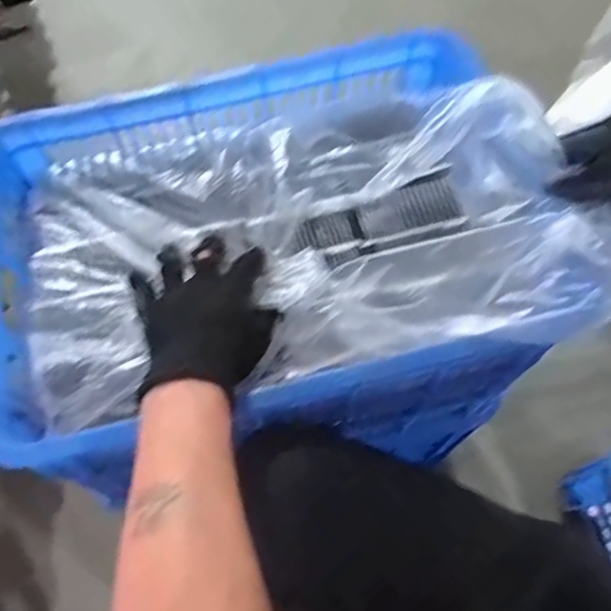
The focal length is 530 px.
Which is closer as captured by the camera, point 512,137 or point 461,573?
point 461,573

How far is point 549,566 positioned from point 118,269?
0.43 m

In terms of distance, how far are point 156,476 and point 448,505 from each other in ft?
0.77

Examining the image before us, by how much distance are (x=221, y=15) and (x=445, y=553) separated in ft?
5.40

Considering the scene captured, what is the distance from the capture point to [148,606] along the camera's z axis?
0.747 ft

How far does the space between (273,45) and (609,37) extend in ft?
2.84

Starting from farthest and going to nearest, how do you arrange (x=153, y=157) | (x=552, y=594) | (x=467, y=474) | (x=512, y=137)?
(x=467, y=474) > (x=153, y=157) > (x=512, y=137) > (x=552, y=594)

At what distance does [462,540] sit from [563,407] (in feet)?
1.97

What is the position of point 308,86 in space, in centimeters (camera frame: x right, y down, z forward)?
(0.2, -22.3, 56.0)

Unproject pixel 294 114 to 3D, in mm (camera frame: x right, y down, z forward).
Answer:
(-14, -202, 580)

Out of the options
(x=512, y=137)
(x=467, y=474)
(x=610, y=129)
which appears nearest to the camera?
(x=610, y=129)

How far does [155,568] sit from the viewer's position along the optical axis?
239mm

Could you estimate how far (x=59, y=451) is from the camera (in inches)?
14.56

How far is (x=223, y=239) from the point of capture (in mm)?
507

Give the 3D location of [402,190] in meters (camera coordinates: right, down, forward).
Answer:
(0.096, -0.114, 0.546)

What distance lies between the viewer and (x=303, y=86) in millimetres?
552

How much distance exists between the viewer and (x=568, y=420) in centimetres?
89.7

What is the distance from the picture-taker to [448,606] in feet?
1.22

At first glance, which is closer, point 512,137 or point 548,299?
point 548,299

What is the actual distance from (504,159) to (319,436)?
0.29 m

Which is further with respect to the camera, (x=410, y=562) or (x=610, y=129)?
(x=610, y=129)

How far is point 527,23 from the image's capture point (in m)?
1.24

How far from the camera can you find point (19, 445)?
0.36 m
